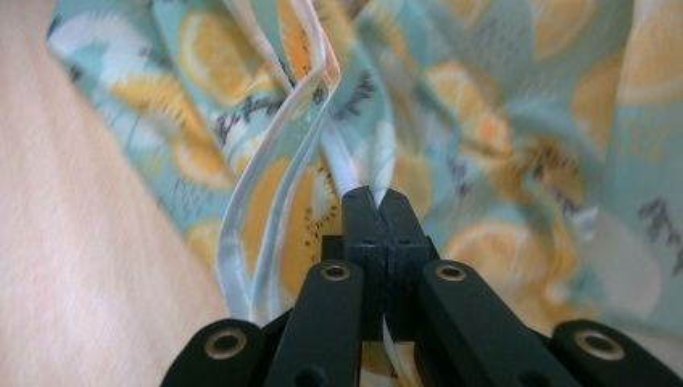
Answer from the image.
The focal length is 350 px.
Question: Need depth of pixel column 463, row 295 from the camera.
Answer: 2.5 inches

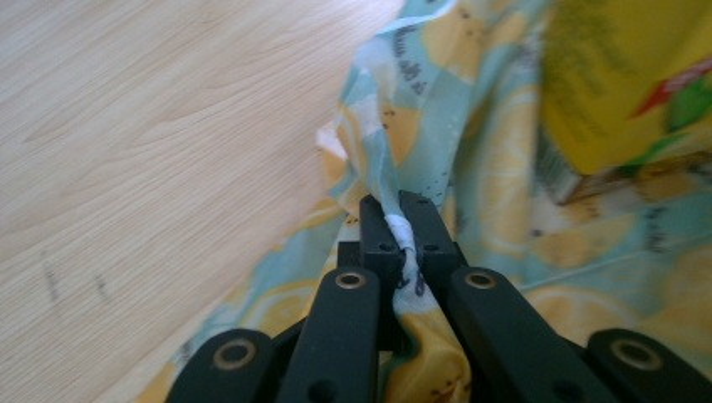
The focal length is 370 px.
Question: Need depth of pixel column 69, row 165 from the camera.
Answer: 7.7 inches

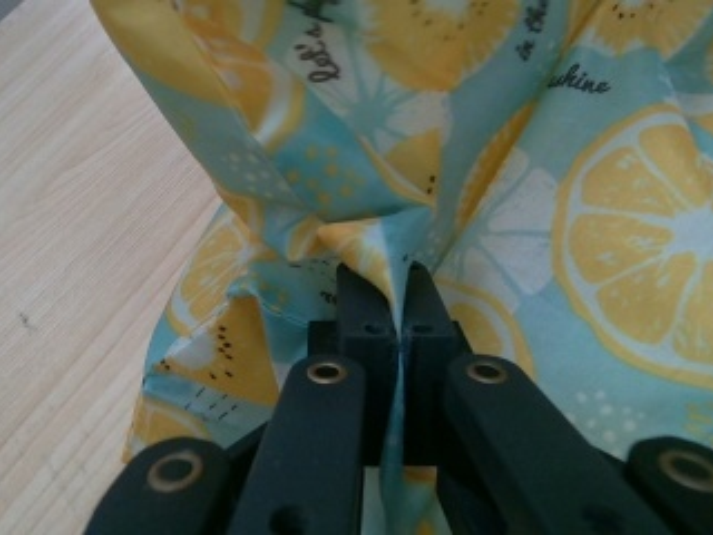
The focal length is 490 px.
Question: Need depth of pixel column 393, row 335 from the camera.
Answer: 3.2 inches

